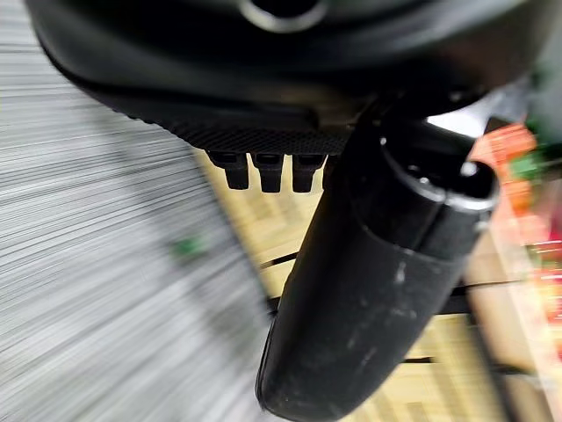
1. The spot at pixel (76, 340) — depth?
about 54.0 cm
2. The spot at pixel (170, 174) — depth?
about 81.4 cm
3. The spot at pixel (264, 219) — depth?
about 72.9 cm
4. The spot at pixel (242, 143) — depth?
about 8.6 cm
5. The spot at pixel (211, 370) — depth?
about 72.2 cm
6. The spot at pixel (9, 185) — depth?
about 53.9 cm
